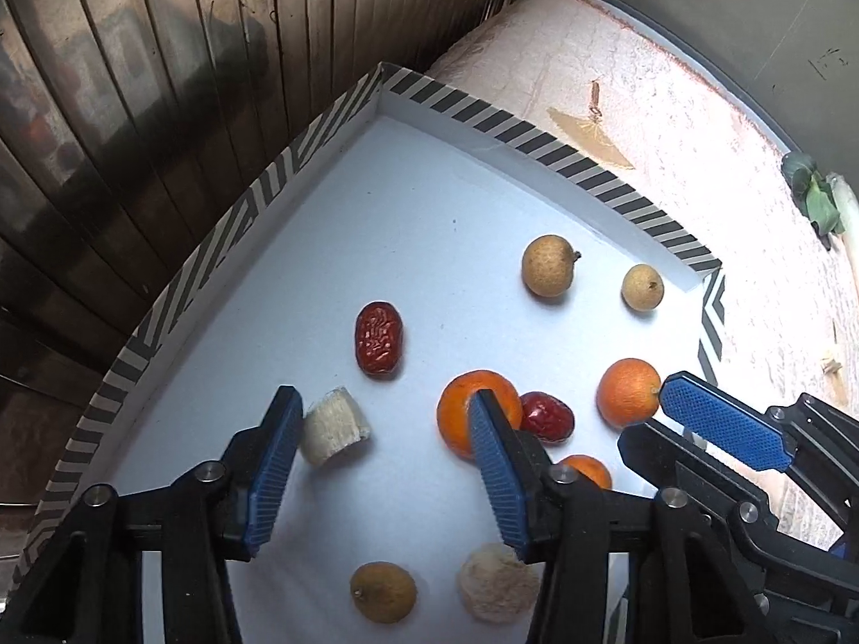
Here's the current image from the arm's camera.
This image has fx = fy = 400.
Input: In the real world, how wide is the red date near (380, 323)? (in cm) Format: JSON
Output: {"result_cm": 1.8}
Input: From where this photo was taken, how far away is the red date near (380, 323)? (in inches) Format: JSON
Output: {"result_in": 5.9}
